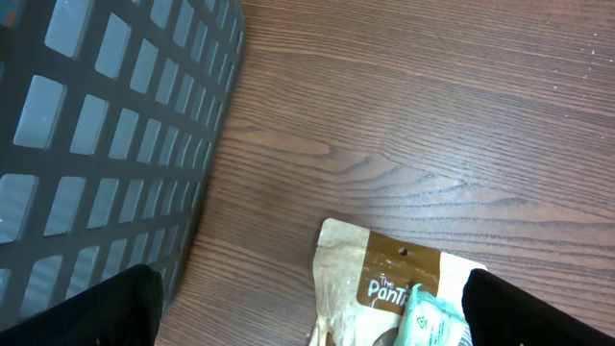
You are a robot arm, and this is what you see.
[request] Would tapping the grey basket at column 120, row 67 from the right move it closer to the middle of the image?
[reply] no
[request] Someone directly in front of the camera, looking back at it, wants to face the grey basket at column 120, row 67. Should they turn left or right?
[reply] right
